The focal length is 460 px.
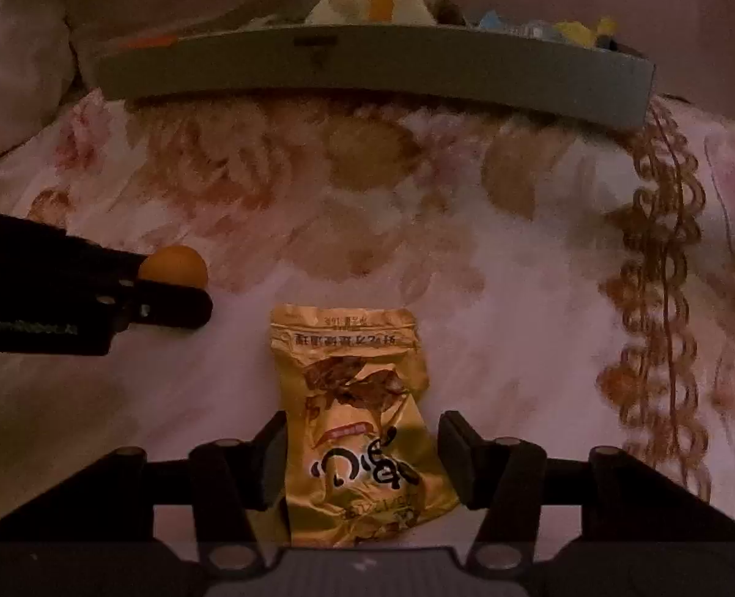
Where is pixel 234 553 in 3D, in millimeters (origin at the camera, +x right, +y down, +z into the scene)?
(-19, 35, 54)

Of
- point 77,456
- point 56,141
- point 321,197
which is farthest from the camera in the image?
point 56,141

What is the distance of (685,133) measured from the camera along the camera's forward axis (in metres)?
0.198

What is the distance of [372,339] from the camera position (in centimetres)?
15.7

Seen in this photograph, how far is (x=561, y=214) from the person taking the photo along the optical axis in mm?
207

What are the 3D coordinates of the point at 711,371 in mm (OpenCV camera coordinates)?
(155, 31, 159)

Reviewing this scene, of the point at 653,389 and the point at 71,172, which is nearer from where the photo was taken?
the point at 653,389

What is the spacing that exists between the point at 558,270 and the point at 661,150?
8.6 cm

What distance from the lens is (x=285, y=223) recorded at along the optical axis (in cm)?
24.7

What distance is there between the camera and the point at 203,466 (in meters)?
0.082

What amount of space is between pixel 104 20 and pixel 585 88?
473 millimetres

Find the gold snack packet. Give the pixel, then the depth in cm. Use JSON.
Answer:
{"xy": [356, 418], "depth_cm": 13.3}

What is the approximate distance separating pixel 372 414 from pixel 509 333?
0.082 meters

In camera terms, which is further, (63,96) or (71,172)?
(63,96)

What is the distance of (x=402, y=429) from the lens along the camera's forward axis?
13.1cm

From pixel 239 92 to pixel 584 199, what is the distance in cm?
20.7

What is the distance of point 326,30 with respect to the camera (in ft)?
0.639

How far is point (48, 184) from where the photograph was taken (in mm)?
288
